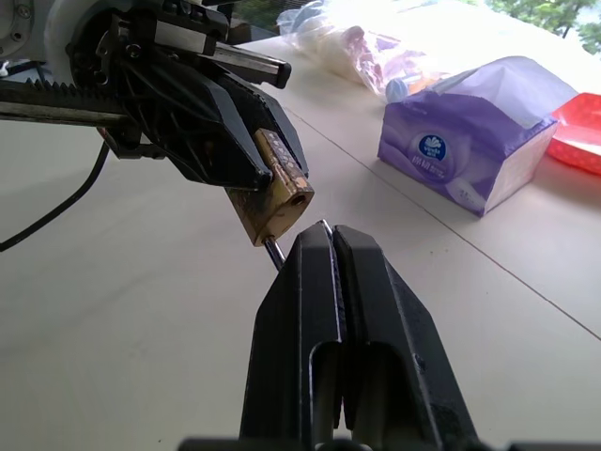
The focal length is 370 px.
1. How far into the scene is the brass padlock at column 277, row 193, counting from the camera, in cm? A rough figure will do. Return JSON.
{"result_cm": 11}
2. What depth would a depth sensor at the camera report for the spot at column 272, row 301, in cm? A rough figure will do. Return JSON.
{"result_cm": 7}
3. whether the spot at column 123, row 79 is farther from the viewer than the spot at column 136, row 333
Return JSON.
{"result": false}
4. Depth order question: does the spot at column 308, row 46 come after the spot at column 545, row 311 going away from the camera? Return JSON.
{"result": true}
